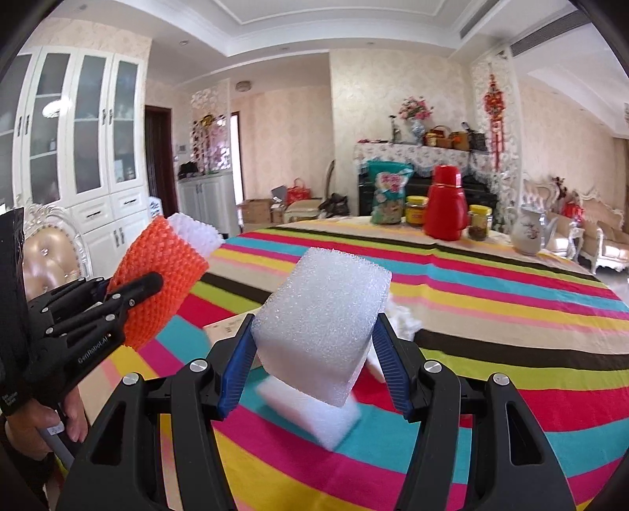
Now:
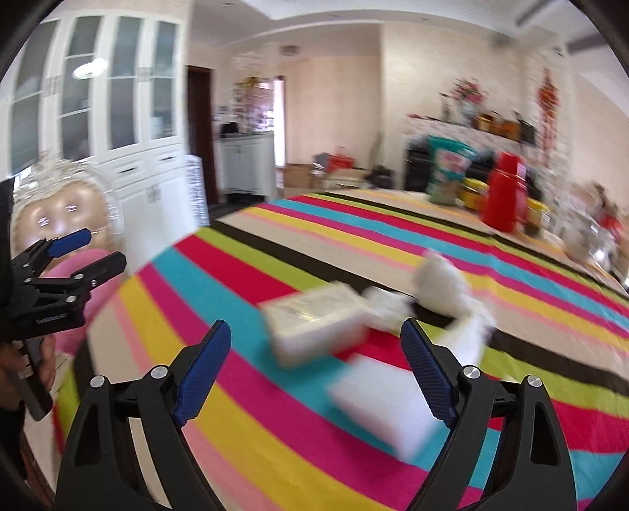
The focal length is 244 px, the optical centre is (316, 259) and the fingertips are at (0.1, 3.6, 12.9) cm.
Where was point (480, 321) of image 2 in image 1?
[398, 325]
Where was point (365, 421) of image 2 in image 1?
[288, 415]
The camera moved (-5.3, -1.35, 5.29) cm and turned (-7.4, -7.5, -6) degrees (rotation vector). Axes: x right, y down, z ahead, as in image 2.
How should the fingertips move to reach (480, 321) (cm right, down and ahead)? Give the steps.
Match in image 1: (398, 325)
Lens distortion: too large to triangulate
Depth by eye ~ 22.1 cm
Right of the camera ~ 18.3 cm
Down from the camera ~ 6.9 cm
From the fingertips = (right, down, depth) - fingertips = (18.3, 6.9, 22.1) - (0.1, 3.6, 12.9) = (18.2, 3.3, 9.2) cm
Between the fingers? no
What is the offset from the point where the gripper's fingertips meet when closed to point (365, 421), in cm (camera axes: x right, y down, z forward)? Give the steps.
Match in image 1: (288, 415)
Lens distortion: too large to triangulate
Depth by eye ~ 15.7 cm
Right of the camera ~ 3.8 cm
Down from the camera ~ 12.7 cm
From the fingertips = (right, down, depth) - fingertips = (3.8, 12.7, 15.7) - (0.1, 3.6, 12.9) = (3.7, 9.1, 2.8) cm
Between the fingers? no
